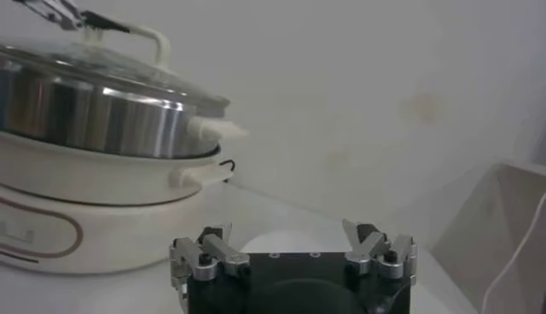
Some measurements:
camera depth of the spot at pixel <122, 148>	10.8 in
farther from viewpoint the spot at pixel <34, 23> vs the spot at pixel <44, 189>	the spot at pixel <34, 23>
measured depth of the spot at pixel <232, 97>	27.2 in
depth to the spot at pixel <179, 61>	27.2 in
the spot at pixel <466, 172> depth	25.1 in
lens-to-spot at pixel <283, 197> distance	28.2 in
